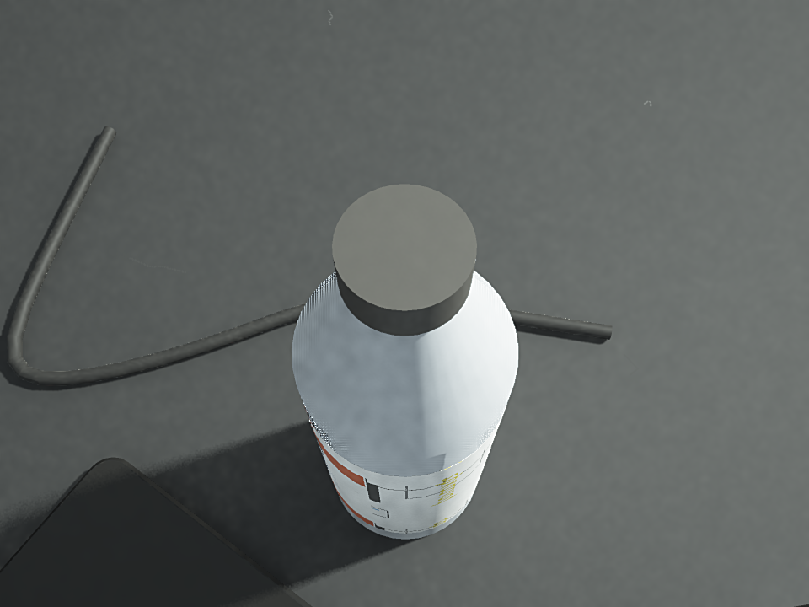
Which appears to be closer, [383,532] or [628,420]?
[383,532]

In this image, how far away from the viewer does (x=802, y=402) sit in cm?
34.3

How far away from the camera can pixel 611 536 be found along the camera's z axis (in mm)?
319

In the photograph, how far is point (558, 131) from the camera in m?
0.406

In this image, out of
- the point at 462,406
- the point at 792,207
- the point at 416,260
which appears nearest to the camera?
the point at 416,260

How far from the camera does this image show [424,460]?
0.666 ft

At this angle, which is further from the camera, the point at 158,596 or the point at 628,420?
the point at 628,420

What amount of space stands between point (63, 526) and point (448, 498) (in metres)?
0.161

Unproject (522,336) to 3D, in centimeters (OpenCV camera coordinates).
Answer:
(5.4, 1.5, 35.6)

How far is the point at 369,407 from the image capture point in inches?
7.51

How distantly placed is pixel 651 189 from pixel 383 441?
9.81 inches

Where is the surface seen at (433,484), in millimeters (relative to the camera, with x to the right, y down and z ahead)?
(9, 53, 232)

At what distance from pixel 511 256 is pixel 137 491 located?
19.6cm

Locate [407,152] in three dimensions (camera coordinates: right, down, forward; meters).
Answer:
(0.002, -0.077, 0.400)

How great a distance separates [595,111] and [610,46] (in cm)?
4.6

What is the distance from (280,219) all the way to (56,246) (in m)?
0.106

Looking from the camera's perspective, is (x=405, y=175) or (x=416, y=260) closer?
(x=416, y=260)

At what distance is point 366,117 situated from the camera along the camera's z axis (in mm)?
410

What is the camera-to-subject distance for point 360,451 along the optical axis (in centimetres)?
20.2

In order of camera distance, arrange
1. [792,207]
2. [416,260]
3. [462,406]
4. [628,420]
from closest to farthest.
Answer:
[416,260], [462,406], [628,420], [792,207]

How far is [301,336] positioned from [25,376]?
194 mm

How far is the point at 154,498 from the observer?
31.8cm

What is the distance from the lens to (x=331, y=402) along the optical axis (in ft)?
0.648
